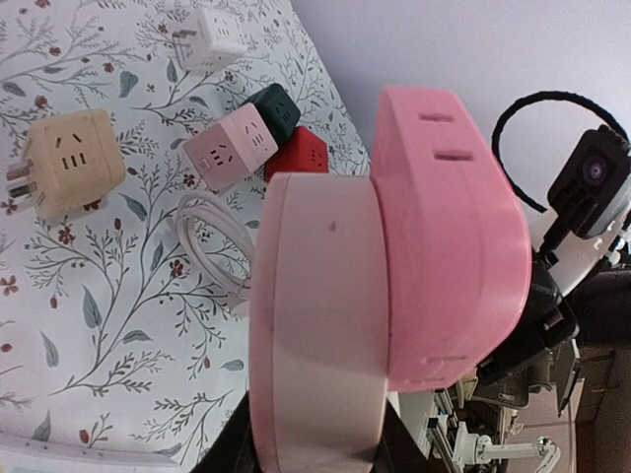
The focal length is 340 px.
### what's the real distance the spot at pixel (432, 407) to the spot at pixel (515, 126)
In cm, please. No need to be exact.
71

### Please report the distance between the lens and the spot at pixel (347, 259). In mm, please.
67

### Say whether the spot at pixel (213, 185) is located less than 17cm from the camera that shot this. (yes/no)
No.

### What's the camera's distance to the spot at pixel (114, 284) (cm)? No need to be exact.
23

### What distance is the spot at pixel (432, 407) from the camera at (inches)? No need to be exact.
30

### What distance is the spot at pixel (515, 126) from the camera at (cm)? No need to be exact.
59

